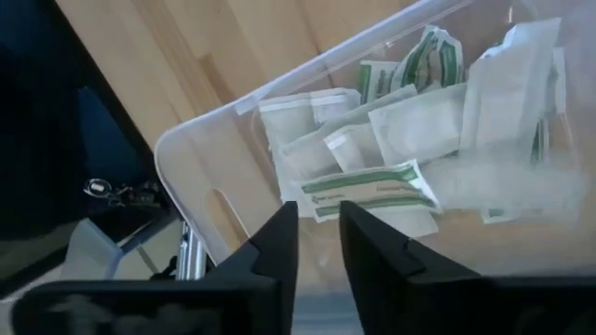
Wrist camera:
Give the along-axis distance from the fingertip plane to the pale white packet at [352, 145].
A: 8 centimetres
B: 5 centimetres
A
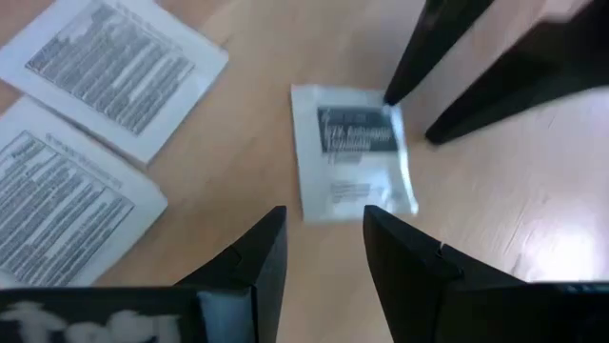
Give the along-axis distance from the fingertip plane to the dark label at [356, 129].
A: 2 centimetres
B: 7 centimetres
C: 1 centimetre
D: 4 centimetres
D
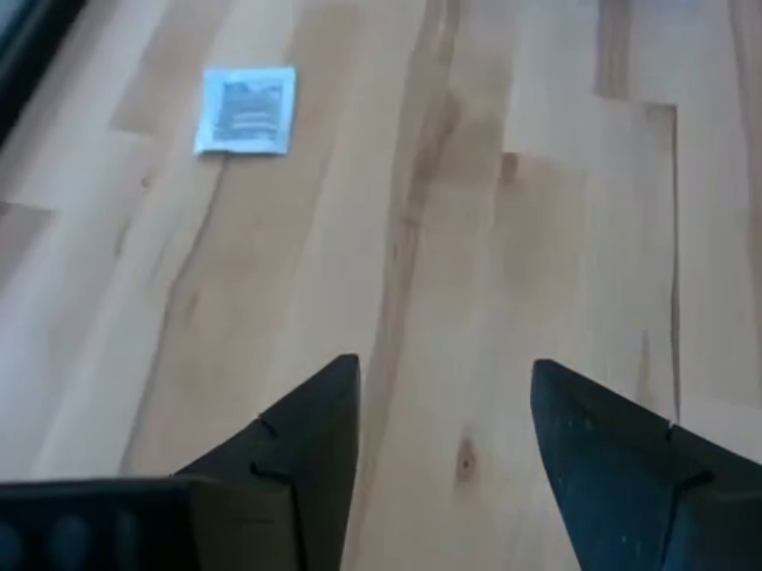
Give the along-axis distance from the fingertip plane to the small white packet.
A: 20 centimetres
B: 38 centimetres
A
